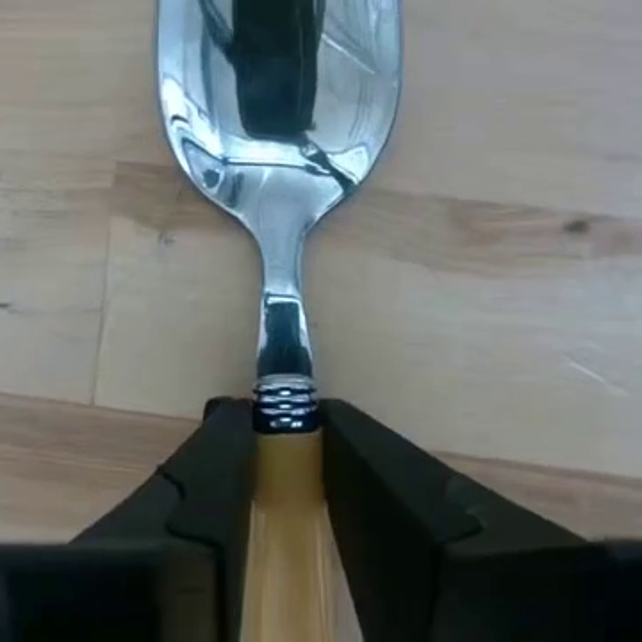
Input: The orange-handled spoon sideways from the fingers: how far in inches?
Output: It comes to 0.1 in to the left.
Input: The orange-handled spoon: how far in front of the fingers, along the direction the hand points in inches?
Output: Something like 0.3 in.
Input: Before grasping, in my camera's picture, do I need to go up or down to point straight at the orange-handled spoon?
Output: The answer is up.
